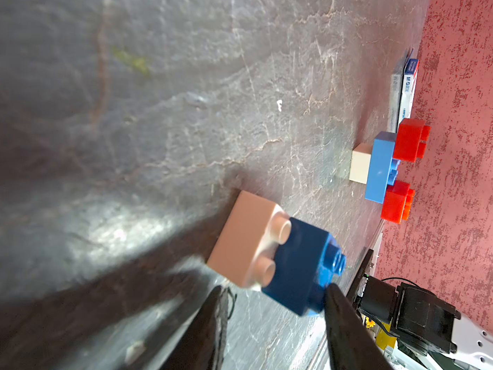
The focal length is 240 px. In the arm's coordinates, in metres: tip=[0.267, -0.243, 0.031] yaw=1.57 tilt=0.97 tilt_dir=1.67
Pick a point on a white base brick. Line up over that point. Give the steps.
White base brick: pixel (361, 163)
Spot straight below the gripper: (275, 296)
Gap right in the picture ≈ 0.184 m
Gap up in the picture ≈ -0.011 m, after correcting for the viewing angle (in raw pixels, the point is above the landing spot)
Picture right, in the arm's axes = (cos(yaw), sin(yaw)) = (cos(1.57), sin(1.57)) = (0.001, 1.000)
Picture up, in the arm's axes = (-sin(yaw), cos(yaw)) = (-1.000, 0.001)
Move = gap right × picture right + gap up × picture up = 0.184 × (0.001, 1.000) + (-0.011) × (-1.000, 0.001) = (0.011, 0.184) m
Goal = tip + move = (0.267, -0.243) + (0.011, 0.184) = (0.278, -0.059) m
Distance to move = √(0.011² + 0.184²) = 0.184 m
Lined up before the move (within 0.02 m)? 0.184 ≥ 0.02, so no
